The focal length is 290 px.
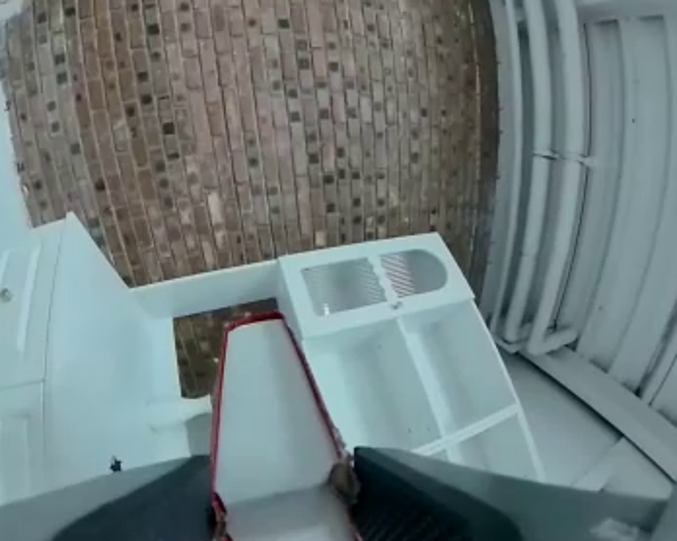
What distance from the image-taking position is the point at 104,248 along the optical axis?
3.048 ft

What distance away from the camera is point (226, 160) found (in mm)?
1035

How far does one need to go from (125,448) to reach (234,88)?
3.934 feet

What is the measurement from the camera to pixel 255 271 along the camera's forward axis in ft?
3.162

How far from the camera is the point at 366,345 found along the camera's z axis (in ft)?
3.723

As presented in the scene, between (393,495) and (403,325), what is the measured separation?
35.81 inches

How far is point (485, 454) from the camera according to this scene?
3.236 feet

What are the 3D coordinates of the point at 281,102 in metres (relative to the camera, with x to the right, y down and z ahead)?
(-0.194, -0.646, 1.049)

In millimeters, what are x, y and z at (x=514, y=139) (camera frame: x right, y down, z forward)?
(893, -665, 1394)

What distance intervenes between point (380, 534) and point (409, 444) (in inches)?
41.08

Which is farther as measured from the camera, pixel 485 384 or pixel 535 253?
pixel 535 253

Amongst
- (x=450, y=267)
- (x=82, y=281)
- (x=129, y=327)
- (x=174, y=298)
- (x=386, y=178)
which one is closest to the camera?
(x=82, y=281)

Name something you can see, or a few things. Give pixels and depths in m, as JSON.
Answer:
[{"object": "book", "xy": [277, 462], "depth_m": 0.083}]

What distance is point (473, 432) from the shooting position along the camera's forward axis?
2.632 feet

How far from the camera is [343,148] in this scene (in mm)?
1202

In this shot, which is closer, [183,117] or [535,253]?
[183,117]

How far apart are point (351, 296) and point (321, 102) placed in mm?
768

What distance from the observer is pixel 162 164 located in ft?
3.091
